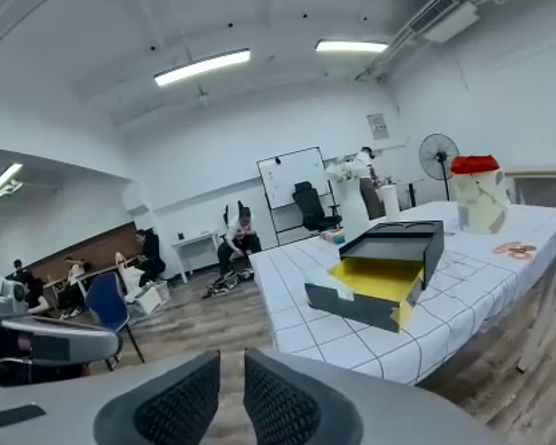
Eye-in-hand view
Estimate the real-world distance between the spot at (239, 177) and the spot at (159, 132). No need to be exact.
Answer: 1.8 meters
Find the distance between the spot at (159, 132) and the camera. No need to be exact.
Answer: 3.3 meters
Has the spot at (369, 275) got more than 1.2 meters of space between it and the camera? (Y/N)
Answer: N
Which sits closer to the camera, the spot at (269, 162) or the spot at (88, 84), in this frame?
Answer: the spot at (88, 84)
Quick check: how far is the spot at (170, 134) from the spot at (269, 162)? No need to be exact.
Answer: 1.9 meters
